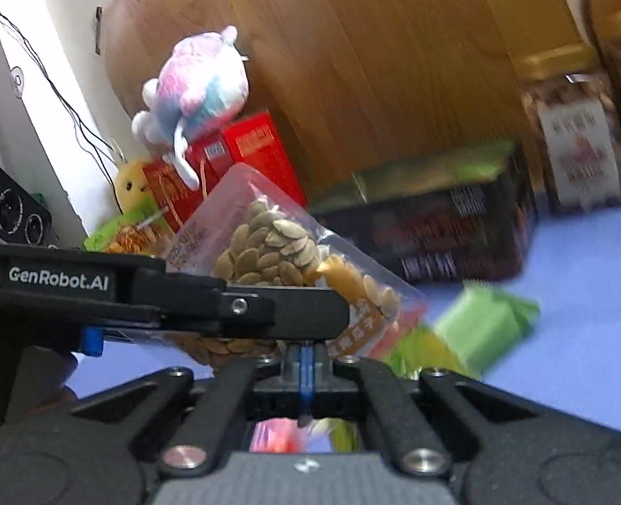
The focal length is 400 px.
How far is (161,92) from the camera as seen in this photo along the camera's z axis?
46.7cm

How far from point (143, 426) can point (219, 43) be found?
529 millimetres

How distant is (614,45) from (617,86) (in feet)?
0.13

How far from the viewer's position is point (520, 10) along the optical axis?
334 millimetres

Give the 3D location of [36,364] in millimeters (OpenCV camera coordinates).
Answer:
(-109, 45, 130)

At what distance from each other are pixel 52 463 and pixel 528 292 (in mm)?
292

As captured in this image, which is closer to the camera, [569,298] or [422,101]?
[569,298]

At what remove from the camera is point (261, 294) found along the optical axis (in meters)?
0.13

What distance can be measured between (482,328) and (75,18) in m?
0.94

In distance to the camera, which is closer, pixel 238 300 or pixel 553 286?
pixel 238 300

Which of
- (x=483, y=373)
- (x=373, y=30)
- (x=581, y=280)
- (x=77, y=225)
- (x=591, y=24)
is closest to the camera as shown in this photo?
(x=483, y=373)

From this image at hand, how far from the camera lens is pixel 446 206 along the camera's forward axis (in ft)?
0.95

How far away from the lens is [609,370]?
165 mm

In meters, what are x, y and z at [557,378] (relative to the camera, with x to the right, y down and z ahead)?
(0.135, 0.069, 0.183)

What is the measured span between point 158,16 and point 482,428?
0.72 meters

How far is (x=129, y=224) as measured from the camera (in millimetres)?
601

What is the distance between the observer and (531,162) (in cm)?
41.3

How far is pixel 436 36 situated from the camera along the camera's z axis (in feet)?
1.31

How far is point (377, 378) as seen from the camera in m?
0.09

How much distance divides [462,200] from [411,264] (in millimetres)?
78

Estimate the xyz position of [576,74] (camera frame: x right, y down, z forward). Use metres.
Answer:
(0.236, -0.155, 0.275)

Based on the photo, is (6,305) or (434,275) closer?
(6,305)

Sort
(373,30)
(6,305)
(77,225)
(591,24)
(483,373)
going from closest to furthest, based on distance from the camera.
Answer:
1. (6,305)
2. (483,373)
3. (591,24)
4. (373,30)
5. (77,225)
